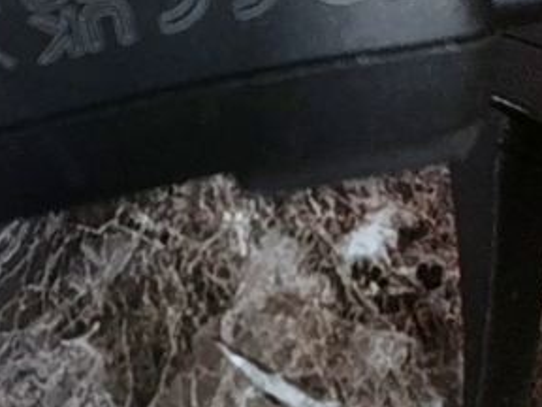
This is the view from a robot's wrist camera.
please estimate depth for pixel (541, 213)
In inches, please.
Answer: Its depth is about 3.6 in.
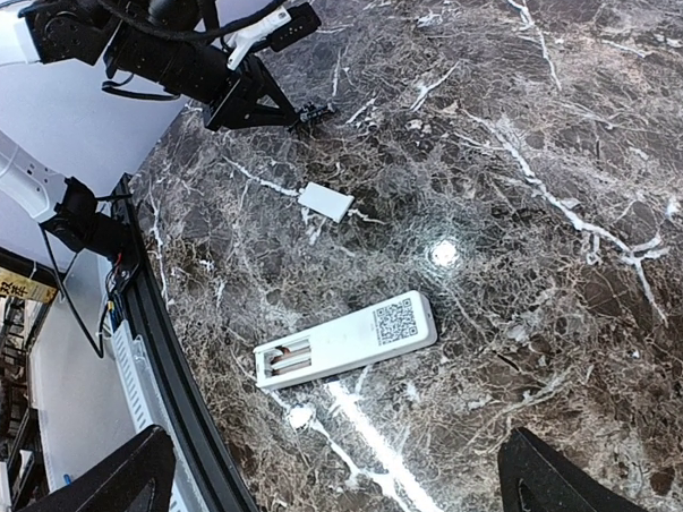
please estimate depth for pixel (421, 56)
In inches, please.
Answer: Its depth is about 14.1 in.
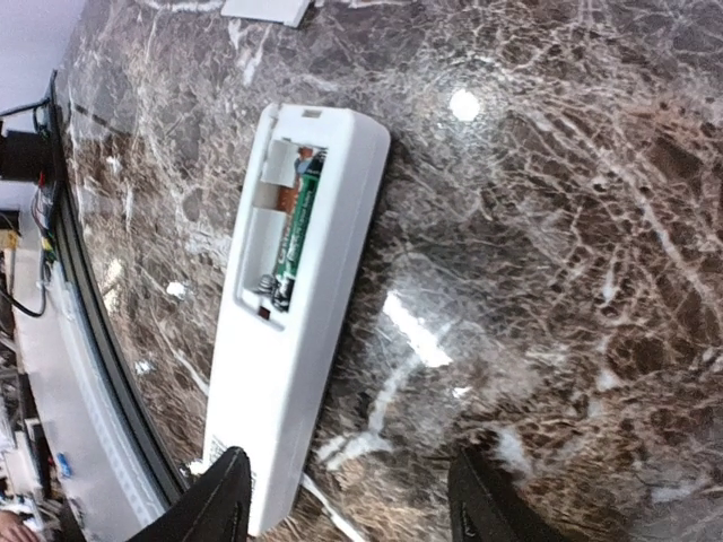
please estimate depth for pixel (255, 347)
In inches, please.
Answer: Its depth is about 4.3 in.
